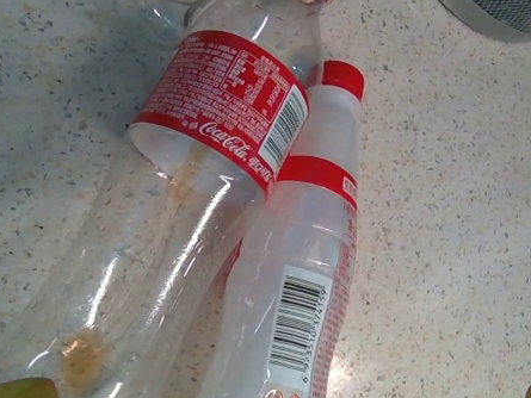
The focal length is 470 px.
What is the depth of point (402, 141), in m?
0.285
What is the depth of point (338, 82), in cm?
22.9
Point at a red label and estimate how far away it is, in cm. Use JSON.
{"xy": [226, 93], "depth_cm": 16.9}
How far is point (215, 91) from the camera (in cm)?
16.8
